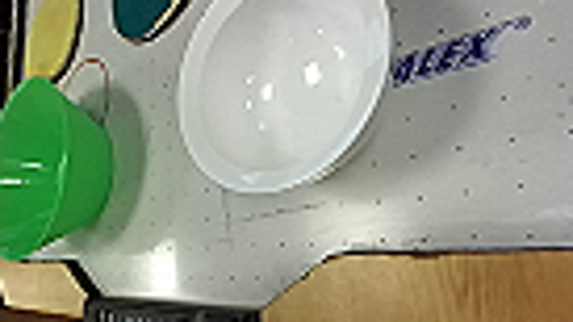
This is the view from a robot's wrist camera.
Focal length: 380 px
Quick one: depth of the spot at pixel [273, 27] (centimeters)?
27.1 cm
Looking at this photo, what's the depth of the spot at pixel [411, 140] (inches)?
9.5 in
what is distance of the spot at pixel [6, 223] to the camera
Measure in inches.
17.2 in
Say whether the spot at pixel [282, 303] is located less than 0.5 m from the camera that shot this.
yep
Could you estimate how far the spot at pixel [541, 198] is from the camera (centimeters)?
20.0 cm
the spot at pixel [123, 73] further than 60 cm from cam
nope
